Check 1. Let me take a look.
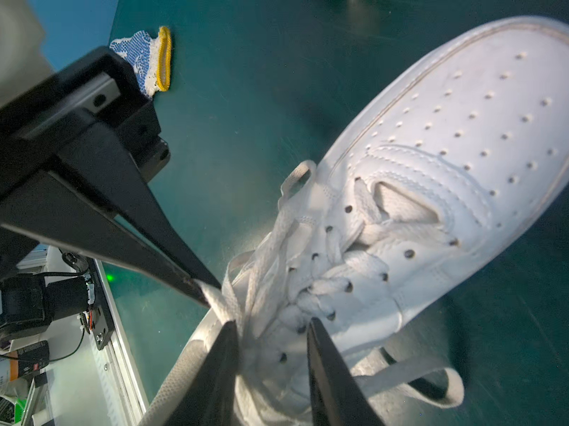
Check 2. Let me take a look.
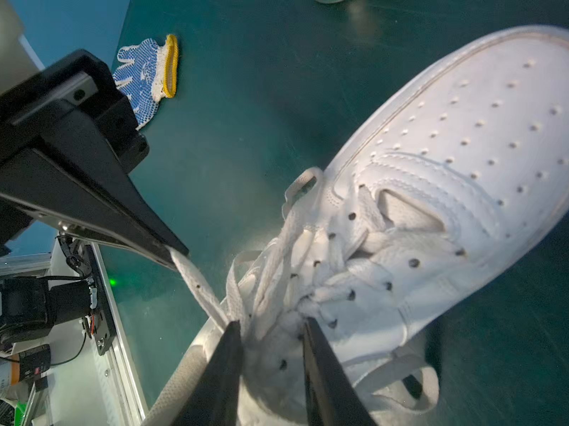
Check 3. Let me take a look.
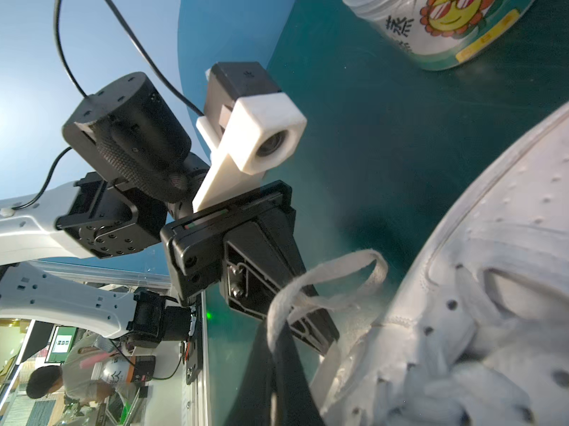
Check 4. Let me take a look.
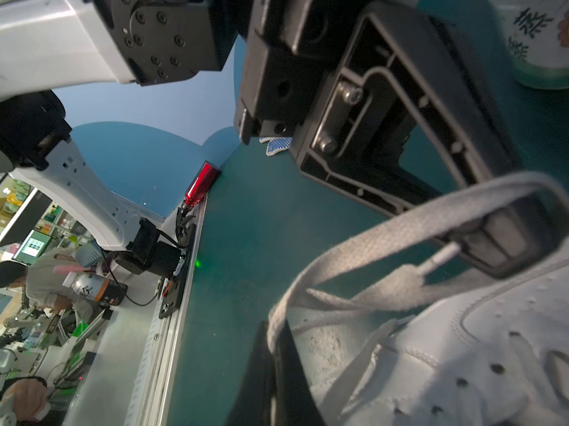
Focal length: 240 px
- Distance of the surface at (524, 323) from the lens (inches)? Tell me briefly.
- Around 5.3 inches.
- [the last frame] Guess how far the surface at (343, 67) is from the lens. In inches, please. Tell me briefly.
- It's roughly 3.2 inches from the lens.
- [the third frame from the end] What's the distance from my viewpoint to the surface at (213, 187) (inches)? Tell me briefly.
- Looks like 10.3 inches.
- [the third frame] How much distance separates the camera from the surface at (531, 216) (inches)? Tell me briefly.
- Estimated at 3.8 inches.
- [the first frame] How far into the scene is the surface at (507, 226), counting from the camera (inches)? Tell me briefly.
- It's 3.6 inches away.
